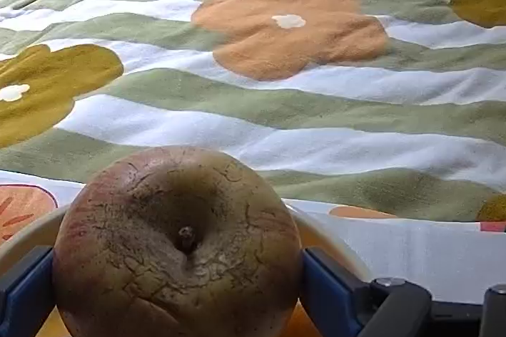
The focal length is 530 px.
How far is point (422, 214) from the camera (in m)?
0.471
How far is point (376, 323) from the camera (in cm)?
7.8
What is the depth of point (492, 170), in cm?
49.0
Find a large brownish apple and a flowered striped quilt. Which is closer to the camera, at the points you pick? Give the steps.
Large brownish apple: at (176, 271), depth ≈ 11.3 cm
Flowered striped quilt: at (379, 58), depth ≈ 67.2 cm
Depths: 11.3 < 67.2
Closer: large brownish apple
